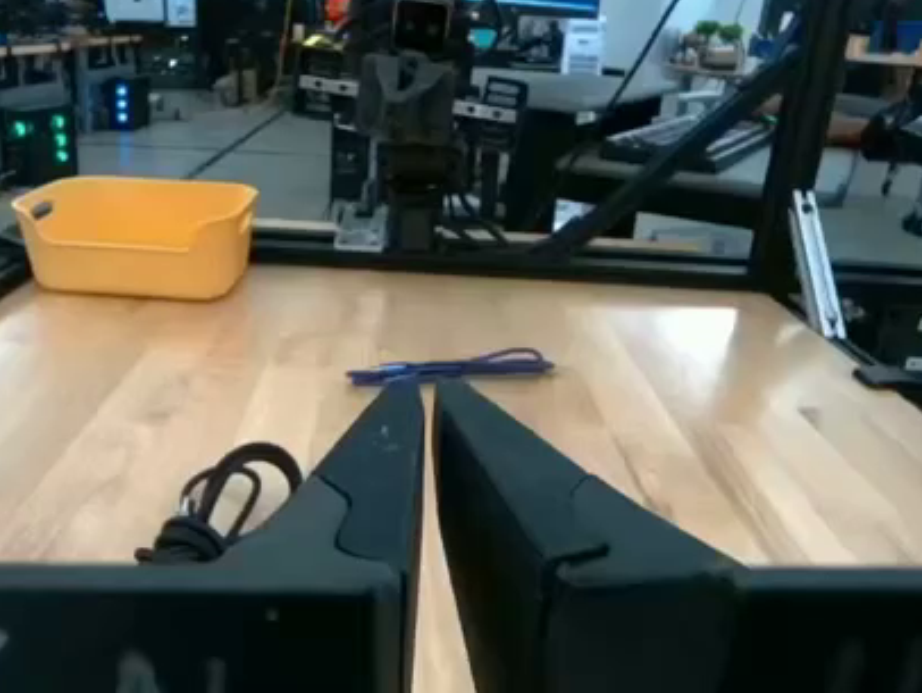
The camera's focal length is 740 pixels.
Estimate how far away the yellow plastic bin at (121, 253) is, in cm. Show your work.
True span ~ 19.3 cm
Edges: (24, 231), (249, 243)
Span in pixels = sqrt((249 - 24)**2 + (243 - 231)**2) = 225 px
Distance = focal length * true span / span in pixels = 740 * 19.3 / 225 = 63.5 cm
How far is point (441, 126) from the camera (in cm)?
58.6
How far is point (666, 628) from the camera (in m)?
0.04
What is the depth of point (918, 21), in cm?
458.0
